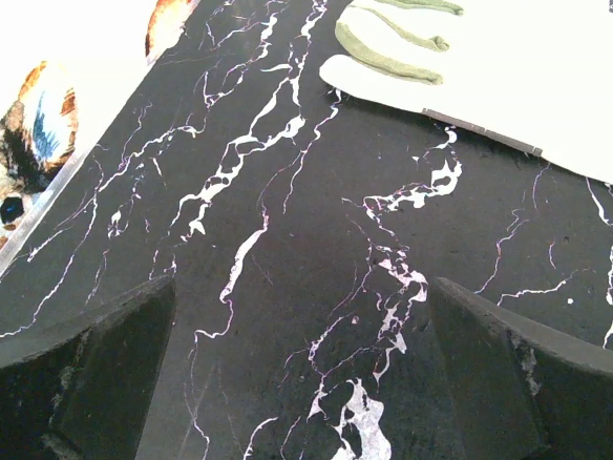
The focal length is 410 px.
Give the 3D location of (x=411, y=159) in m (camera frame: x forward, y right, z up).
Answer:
(0.257, 0.065, 0.044)

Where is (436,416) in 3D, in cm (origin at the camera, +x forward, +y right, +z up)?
(18.3, 5.8, -8.4)

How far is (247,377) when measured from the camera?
0.202m

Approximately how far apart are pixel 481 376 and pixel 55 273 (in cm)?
24.6

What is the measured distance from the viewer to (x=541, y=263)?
8.35 inches

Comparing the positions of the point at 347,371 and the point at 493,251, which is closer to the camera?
the point at 347,371

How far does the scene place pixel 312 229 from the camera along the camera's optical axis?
0.790 feet

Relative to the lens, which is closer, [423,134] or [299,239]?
[299,239]

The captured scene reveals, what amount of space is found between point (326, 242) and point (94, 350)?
15.5 cm

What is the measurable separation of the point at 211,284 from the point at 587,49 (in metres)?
0.279

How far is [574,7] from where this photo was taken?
0.951ft

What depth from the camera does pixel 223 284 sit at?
230mm

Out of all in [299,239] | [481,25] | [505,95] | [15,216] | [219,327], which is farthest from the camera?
[15,216]

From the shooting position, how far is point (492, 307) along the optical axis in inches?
4.41

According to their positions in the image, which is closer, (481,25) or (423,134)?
(423,134)

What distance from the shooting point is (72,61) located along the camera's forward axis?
338 mm

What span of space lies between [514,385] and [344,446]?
11.5cm

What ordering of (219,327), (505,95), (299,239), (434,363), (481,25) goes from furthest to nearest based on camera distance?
(481,25) → (505,95) → (299,239) → (219,327) → (434,363)

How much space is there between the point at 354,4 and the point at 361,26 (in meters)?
0.027

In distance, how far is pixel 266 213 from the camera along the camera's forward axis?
0.250 meters

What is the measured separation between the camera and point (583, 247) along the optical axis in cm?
21.3

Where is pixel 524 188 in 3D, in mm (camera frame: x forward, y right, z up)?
(236, 125, 24)

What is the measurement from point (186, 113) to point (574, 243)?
264 mm
